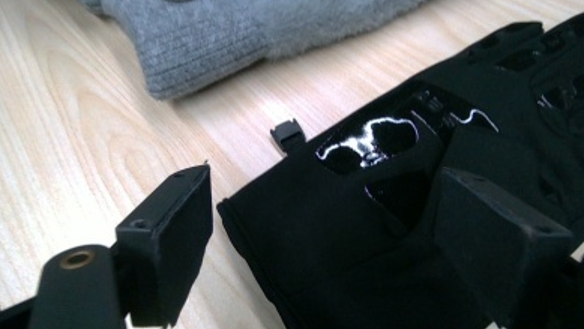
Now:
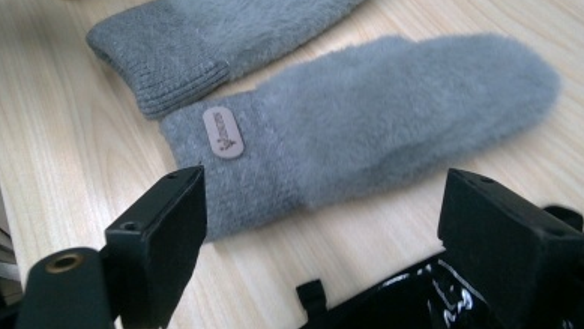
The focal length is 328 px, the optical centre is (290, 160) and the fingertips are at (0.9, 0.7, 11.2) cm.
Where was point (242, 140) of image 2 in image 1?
out of view
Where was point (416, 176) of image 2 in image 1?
[377, 15]
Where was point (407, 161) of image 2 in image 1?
out of view
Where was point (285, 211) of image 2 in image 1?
[246, 50]
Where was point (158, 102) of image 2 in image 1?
out of view
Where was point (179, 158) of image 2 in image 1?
[124, 10]
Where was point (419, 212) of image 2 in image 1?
[389, 57]
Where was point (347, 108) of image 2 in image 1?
out of view
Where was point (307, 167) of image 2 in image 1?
[263, 3]
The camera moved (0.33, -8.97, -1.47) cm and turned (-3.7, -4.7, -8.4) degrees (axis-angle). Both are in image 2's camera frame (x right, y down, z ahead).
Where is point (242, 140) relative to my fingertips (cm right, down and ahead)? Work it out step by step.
In image 1: out of view, so can't triangulate
Depth by eye: about 17.2 cm
Right of the camera = (x - centre x) * depth / focal length = (242 - 290) * 17.2 / 328 = -2.5 cm
Down from the camera = (y - centre y) * depth / focal length = (140 - 160) * 17.2 / 328 = -1.0 cm
From the fingertips = (right, down, depth) - fingertips = (-2.5, -1.0, 17.2) - (0.9, 0.7, 11.2) = (-3.4, -1.7, 6.0) cm
If I closed now, would that point be between the fingertips? no
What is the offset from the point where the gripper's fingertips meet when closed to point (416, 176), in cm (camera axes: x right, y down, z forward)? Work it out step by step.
In image 1: (377, 15)
Lens distortion: small
Corrected for the turn = (377, 15) rotated by (3.7, 4.7, 8.4) degrees = (433, 2)
Disparity in y = 2 - 176 = -174 px
Pixels from centre = 2 - 160 = -158 px
Depth = (focal length * move down - pixels from centre * move ahead) / disparity = (328 * (-8.97) - (-158) * (-1.47)) / (-174) = (-2942.16 - 232.26) / (-174) = -3174.42 / (-174) = 18.2 cm
Right of the camera = (x - centre x) * depth / focal length = (416 - 290) * 18.2 / 328 = 7.0 cm
Down from the camera = (y - centre y) * depth / focal length = (176 - 160) * 18.2 / 328 = 0.9 cm
From the fingertips = (right, down, depth) - fingertips = (7.0, 0.9, 18.2) - (0.9, 0.7, 11.2) = (6.1, 0.2, 7.0) cm
If I closed now, would that point be between the fingertips? no
